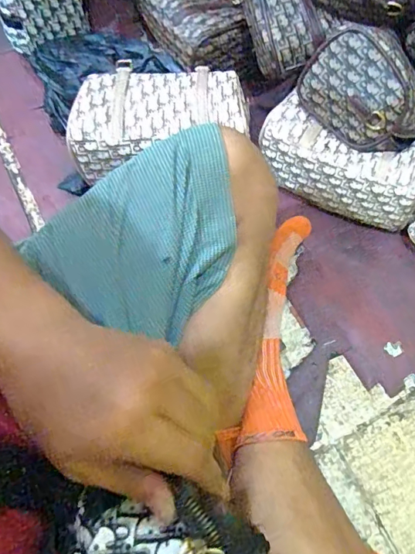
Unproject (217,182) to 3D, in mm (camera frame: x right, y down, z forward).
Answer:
(12, -89, 419)

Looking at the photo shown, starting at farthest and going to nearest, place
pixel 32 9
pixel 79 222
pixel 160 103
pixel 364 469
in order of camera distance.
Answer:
pixel 32 9, pixel 160 103, pixel 364 469, pixel 79 222

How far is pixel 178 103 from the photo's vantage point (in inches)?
23.52

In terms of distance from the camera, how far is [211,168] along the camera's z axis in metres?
0.422

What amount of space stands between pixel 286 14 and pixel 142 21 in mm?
281

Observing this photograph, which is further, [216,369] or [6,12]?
[6,12]

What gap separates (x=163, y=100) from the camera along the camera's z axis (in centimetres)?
60.0

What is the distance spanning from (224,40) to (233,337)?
44.7cm

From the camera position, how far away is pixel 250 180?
0.446 m

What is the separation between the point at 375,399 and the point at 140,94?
0.508m

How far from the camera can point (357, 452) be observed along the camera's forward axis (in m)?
0.547

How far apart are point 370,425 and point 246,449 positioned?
186mm

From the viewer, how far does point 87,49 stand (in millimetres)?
742

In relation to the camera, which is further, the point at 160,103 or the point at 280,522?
the point at 160,103

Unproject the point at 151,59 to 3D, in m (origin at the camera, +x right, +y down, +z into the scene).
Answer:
(-0.080, -0.334, 0.700)

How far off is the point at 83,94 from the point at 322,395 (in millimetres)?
502

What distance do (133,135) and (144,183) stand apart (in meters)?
0.184

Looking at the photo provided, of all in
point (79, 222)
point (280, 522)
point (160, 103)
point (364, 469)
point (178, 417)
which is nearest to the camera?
point (178, 417)

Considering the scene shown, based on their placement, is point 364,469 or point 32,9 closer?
point 364,469

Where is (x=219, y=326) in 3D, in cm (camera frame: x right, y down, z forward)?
(1.6, 4.9, 45.5)

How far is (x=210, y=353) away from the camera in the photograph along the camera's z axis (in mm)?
460

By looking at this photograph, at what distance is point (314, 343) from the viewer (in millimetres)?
595

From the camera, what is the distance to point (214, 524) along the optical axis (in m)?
0.248
